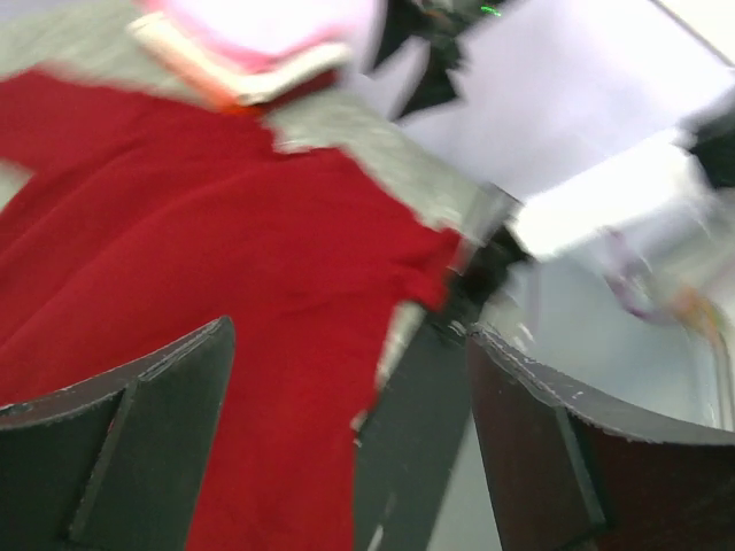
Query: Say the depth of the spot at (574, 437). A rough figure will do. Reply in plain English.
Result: It's about 7 cm away.
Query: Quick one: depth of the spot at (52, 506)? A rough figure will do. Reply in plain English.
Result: The depth is 7 cm.
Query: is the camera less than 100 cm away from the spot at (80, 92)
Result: Yes
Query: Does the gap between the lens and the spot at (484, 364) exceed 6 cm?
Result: Yes
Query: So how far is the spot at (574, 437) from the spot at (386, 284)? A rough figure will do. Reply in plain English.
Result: They're about 55 cm apart.
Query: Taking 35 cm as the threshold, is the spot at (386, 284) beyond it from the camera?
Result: Yes
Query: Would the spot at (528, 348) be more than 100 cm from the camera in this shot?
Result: No
